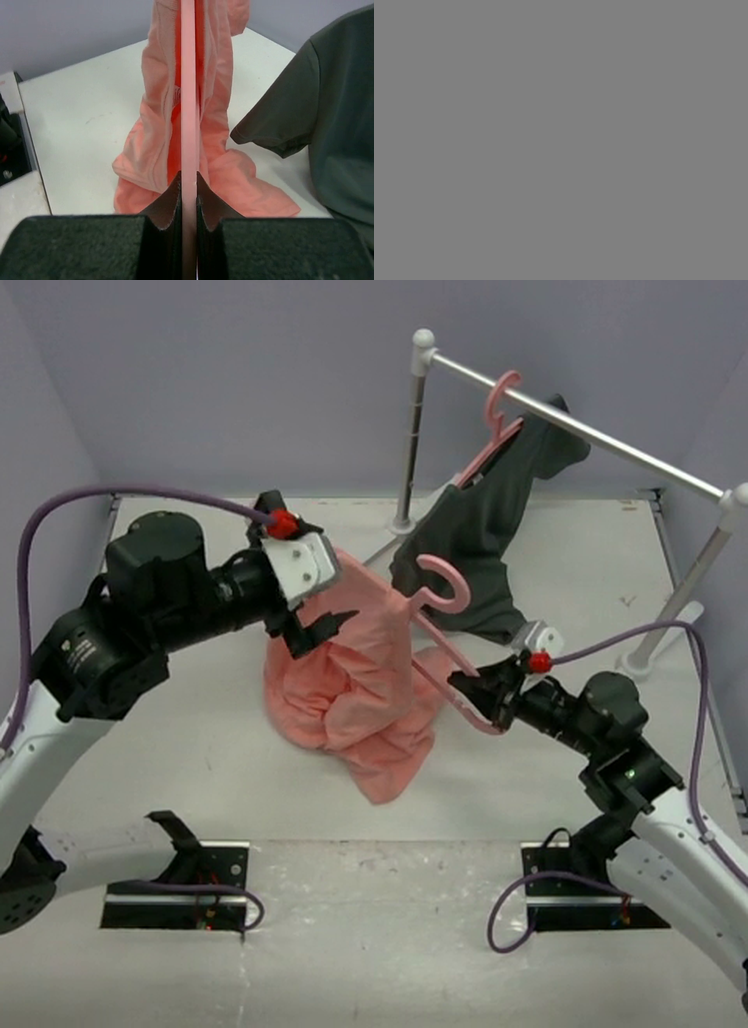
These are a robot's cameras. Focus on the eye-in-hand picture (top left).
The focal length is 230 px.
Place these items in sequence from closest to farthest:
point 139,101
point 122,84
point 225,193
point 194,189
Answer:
1. point 194,189
2. point 225,193
3. point 139,101
4. point 122,84

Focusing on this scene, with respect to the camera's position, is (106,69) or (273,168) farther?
(106,69)

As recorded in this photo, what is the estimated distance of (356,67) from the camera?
0.823 feet

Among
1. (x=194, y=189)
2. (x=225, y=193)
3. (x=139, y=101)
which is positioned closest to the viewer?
(x=194, y=189)

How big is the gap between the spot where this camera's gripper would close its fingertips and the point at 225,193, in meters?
0.220

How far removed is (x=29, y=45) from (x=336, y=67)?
730 millimetres

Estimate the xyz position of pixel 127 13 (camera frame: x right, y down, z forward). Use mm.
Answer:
(-199, -401, 700)

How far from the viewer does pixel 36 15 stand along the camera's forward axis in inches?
23.14

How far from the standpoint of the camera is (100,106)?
545 millimetres

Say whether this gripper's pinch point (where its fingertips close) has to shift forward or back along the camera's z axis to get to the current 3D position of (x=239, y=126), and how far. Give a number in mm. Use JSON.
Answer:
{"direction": "forward", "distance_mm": 184}

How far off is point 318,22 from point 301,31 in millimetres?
54

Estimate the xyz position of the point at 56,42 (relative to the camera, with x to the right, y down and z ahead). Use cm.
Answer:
(-38.4, -29.0, 64.8)

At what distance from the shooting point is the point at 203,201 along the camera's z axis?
9.6 centimetres

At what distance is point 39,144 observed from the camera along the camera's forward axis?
0.476 meters

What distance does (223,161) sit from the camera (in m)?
0.370

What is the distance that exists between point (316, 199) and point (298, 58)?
237 millimetres

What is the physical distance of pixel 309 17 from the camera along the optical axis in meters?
0.610

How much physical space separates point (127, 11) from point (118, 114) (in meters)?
0.380

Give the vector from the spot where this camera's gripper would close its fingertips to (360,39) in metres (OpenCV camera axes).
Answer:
(0.172, -0.124, 0.080)

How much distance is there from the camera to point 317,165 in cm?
34.1

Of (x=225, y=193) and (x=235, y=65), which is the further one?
(x=235, y=65)

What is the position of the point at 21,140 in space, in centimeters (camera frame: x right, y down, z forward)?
(-34.9, -0.6, 46.7)

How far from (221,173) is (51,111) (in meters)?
0.436

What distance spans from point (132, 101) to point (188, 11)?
462 millimetres

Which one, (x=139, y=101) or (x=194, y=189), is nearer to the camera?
(x=194, y=189)

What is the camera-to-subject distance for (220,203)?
94mm

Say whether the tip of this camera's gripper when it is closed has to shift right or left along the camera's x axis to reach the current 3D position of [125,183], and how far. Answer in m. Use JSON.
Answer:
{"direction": "left", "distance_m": 0.097}
